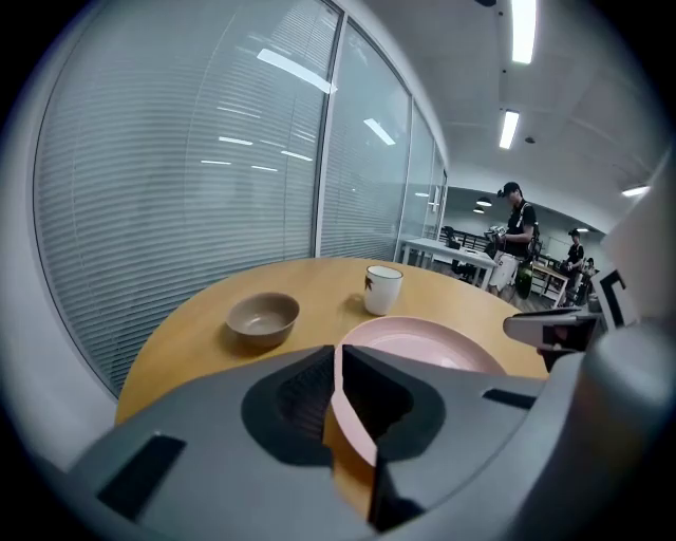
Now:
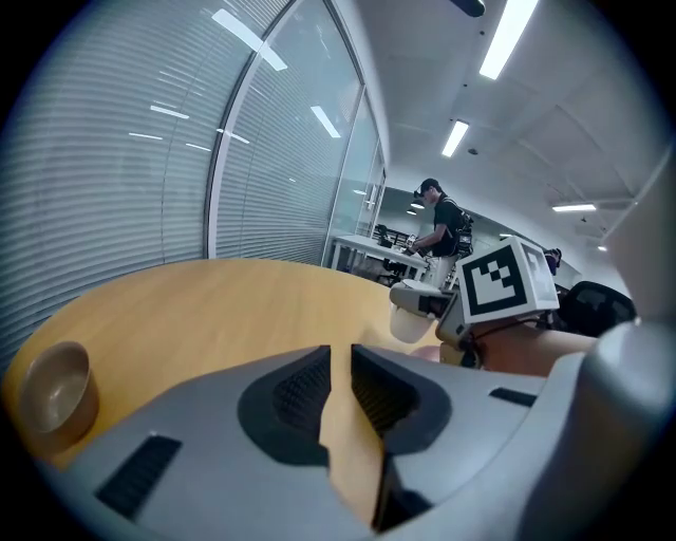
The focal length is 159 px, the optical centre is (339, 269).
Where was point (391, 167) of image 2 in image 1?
[451, 166]
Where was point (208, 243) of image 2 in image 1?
[315, 246]
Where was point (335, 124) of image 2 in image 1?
[394, 137]
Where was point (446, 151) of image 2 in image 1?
[503, 143]
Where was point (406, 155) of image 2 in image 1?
[465, 153]
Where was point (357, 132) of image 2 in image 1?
[415, 139]
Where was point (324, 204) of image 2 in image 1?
[394, 211]
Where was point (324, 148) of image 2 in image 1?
[389, 158]
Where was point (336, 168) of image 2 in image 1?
[402, 175]
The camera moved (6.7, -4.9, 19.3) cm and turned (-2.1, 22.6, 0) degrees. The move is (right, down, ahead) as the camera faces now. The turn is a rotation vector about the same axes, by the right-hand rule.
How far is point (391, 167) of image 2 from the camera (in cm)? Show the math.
Match in image 1: (451, 166)
Lens distortion: too large to triangulate
Estimated depth ≈ 380.4 cm
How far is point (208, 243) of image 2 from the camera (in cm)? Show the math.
Match in image 1: (315, 246)
Lens distortion: too large to triangulate
Estimated depth ≈ 48.7 cm
